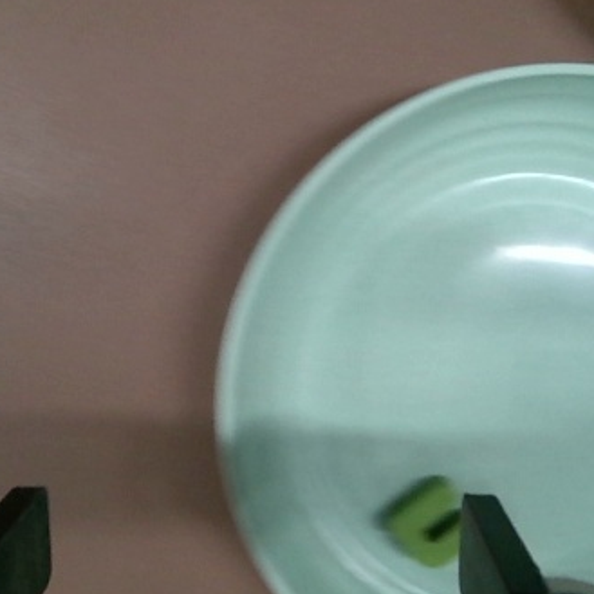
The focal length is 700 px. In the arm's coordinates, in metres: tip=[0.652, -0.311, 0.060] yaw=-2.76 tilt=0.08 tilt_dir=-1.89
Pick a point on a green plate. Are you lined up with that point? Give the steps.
Green plate: at (560, 291)
Going straight down, the gripper lands at: (257, 468)
Gap right in the picture ≈ 0.097 m
Gap up in the picture ≈ 0.049 m
Picture right, in the arm's axes = (cos(yaw), sin(yaw)) = (cos(-2.76), sin(-2.76)) = (-0.928, -0.372)
Picture up, in the arm's axes = (-sin(yaw), cos(yaw)) = (0.372, -0.928)
Move = gap right · picture right + gap up · picture up = 0.097 · (-0.928, -0.372) + 0.049 · (0.372, -0.928) = (-0.072, -0.082) m
New position = tip + move = (0.652, -0.311) + (-0.072, -0.082) = (0.580, -0.393) m
Length of the move = √((-0.072)² + (-0.082)²) = 0.109 m
Lined up (within 0.02 m)? 0.109 ≥ 0.02, so no
